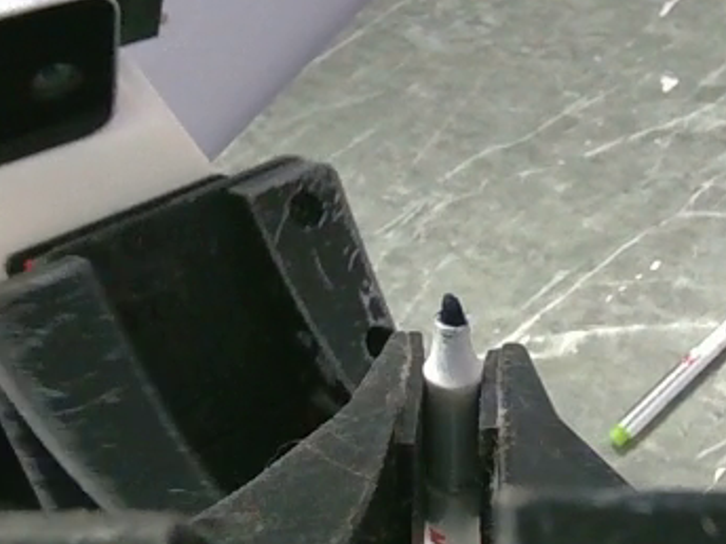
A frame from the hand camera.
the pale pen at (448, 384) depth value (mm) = 122
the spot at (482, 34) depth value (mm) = 677
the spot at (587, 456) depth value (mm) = 89
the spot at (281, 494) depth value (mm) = 87
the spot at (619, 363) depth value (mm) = 459
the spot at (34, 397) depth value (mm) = 169
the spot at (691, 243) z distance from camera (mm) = 475
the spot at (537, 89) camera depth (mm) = 610
